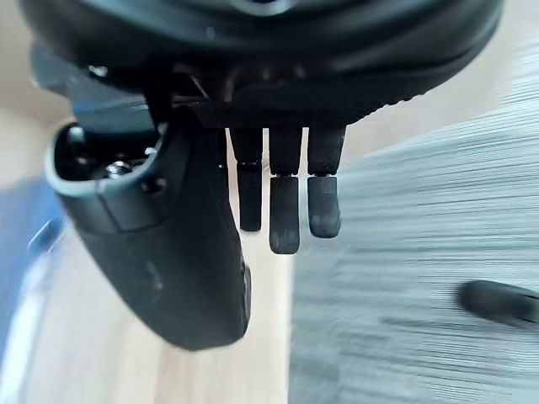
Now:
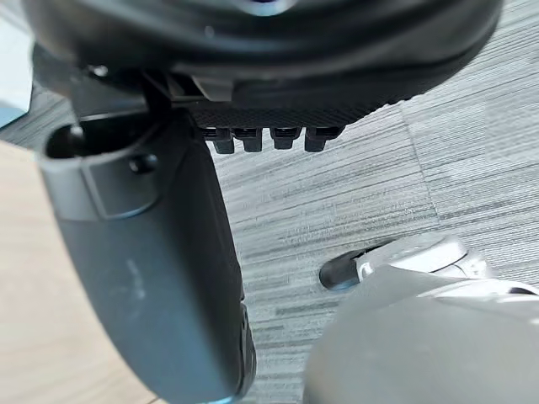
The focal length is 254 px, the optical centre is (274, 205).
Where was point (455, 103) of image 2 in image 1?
out of view
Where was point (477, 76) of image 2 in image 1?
out of view
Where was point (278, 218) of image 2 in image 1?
[401, 213]
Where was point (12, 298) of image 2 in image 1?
hidden
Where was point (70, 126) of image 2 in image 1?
on the gripper
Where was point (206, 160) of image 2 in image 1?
on the gripper
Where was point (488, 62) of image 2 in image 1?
out of view
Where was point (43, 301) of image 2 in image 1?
hidden
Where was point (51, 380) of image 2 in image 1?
hidden
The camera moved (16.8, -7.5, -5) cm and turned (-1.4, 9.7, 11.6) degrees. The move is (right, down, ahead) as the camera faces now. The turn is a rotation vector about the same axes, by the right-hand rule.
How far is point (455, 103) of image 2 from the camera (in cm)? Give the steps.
Same point in image 1: out of view, so can't triangulate
Depth by eye ≈ 54.8 cm
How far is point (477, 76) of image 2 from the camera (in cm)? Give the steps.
Same point in image 1: out of view, so can't triangulate
Depth by eye ≈ 54.0 cm
